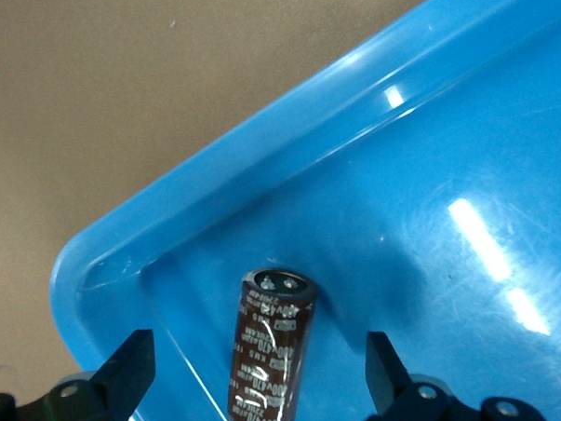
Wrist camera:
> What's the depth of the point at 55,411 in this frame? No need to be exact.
10 cm.
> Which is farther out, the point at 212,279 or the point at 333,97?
The point at 212,279.
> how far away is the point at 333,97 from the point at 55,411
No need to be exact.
12 cm.
